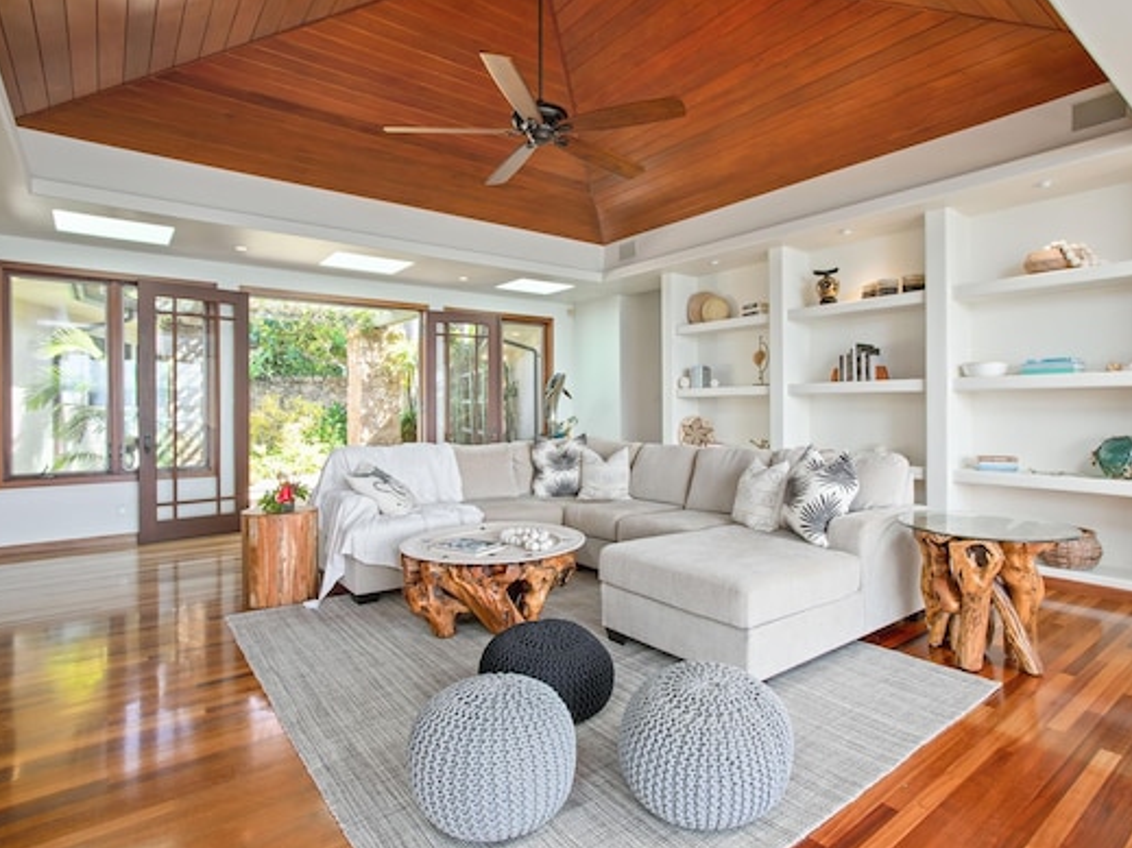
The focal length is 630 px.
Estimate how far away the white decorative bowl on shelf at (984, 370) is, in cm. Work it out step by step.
Edges: (959, 370), (1009, 369)
Physical span ≈ 34.4 cm
Apparent span = √((1009 − 959)² + (370 − 369)²) = 50 px
Depth = focal length × physical span / apparent span = 630 × 34.4 / 50 = 433.4 cm
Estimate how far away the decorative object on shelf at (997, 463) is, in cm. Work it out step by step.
Edges: (974, 463), (1019, 464)
Physical span ≈ 31.3 cm
Apparent span = √((1019 − 974)² + (464 − 463)²) = 45 px
Depth = focal length × physical span / apparent span = 630 × 31.3 / 45 = 438.2 cm
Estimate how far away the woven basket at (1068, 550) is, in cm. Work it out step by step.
Edges: (1040, 554), (1102, 554)
Physical span ≈ 39.9 cm
Apparent span = 1102 − 1040 = 62 px
Depth = focal length × physical span / apparent span = 630 × 39.9 / 62 = 405.4 cm
